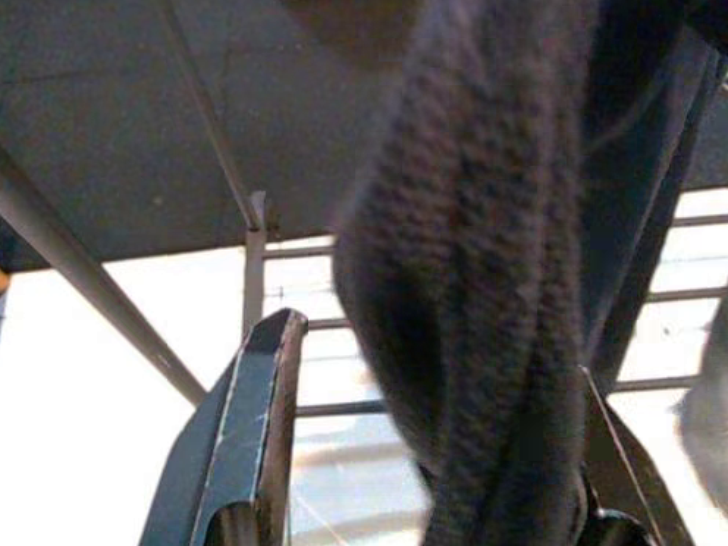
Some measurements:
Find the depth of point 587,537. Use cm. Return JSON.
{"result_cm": 6.9}

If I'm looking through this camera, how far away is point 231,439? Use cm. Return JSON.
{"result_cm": 7.7}

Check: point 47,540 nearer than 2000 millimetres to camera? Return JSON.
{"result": true}

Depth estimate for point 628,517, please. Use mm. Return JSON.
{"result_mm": 66}

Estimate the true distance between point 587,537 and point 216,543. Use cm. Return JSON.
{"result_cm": 4.2}

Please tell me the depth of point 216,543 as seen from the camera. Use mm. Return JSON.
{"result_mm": 68}

